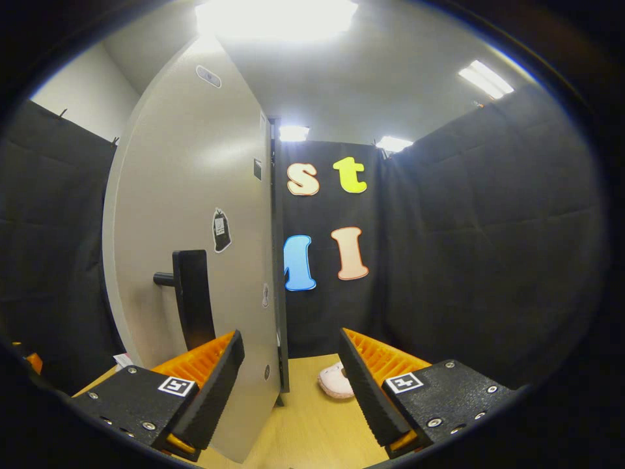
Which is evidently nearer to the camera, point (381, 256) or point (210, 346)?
point (210, 346)

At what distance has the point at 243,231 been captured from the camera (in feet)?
0.963

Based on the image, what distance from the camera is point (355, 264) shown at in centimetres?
103.7

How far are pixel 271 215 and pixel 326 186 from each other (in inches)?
31.20

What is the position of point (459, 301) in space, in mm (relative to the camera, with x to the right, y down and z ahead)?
(634, 311, 679)

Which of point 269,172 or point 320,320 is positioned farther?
point 320,320

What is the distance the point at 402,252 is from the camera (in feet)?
3.314

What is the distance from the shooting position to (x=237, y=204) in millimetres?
277

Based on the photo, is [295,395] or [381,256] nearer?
[295,395]

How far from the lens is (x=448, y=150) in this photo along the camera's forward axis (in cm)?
83.4

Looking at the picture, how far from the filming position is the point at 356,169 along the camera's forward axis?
123.5 cm

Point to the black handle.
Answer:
(193, 296)

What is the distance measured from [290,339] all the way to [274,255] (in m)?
0.721

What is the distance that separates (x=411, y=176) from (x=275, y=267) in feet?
3.301

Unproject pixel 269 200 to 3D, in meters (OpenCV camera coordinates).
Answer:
(-0.087, -0.079, 0.417)

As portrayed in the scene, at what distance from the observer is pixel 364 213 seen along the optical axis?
3.729 feet

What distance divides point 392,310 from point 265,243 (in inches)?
34.35

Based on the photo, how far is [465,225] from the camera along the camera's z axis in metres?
0.739
